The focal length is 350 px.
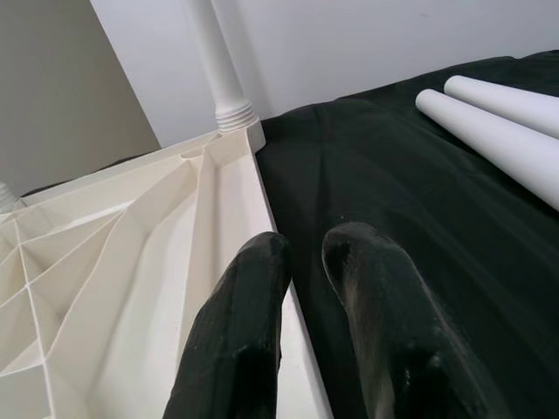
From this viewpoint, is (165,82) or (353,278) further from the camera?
(165,82)

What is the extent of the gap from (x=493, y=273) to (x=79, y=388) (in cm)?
21.9

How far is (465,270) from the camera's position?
0.192 metres

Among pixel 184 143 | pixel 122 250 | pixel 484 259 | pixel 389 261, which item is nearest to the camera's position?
pixel 389 261

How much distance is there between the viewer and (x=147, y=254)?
0.295m

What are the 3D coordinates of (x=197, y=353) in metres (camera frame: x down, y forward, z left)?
(0.026, 0.061, 0.014)

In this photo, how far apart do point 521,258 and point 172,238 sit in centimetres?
25.2

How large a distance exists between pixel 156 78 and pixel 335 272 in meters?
0.519

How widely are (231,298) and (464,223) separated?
0.681 feet

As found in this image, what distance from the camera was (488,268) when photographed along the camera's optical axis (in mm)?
188

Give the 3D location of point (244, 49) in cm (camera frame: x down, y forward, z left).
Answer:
(-21.0, 47.6, 4.8)

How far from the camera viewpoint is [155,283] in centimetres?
25.9

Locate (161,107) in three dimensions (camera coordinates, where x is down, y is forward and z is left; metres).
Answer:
(-0.149, 0.542, 0.182)

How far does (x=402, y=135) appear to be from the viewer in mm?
368

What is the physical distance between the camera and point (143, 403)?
16.8cm

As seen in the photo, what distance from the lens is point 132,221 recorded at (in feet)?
1.041

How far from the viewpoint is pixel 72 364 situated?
0.187 meters

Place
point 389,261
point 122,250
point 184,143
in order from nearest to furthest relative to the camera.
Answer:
point 389,261 < point 122,250 < point 184,143

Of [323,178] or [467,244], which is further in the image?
[323,178]

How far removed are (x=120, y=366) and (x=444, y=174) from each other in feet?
0.885

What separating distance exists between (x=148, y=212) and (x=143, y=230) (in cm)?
2.4

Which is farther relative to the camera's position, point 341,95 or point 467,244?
point 341,95

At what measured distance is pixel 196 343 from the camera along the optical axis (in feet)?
0.206
